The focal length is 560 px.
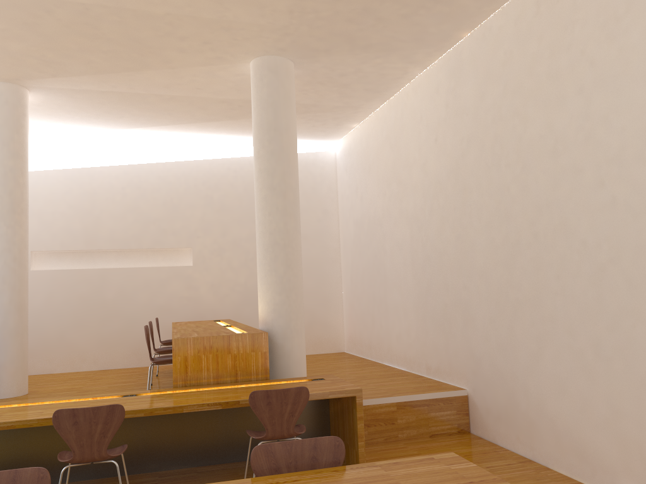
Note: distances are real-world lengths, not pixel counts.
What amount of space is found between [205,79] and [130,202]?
2.78 metres

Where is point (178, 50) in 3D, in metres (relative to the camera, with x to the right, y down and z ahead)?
(-1.33, -1.77, 5.17)

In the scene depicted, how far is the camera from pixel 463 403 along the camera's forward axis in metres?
4.95

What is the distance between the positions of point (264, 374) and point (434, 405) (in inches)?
60.0

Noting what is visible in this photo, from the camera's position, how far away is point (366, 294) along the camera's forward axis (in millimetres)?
7514

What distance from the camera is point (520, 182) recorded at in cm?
418

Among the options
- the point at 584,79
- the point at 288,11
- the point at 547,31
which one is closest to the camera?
the point at 584,79

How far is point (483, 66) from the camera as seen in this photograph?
4633 mm

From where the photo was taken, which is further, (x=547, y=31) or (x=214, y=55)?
(x=214, y=55)

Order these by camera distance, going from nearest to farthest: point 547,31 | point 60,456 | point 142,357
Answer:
point 60,456, point 547,31, point 142,357

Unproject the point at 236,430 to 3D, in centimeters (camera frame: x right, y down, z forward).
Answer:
(-68, 148, 439)

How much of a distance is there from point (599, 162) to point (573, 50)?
78 cm

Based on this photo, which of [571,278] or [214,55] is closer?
[571,278]

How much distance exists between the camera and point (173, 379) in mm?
4359

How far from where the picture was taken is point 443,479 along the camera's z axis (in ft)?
6.54

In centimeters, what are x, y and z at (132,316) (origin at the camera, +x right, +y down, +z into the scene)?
(-265, 104, 776)

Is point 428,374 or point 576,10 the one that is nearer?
point 576,10

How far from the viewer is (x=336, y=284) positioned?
857cm

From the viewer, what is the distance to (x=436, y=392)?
4893mm

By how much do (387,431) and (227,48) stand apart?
3689 millimetres

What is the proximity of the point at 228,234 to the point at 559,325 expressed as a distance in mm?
5391

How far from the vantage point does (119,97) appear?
640 cm

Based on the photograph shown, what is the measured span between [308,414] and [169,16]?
11.3ft
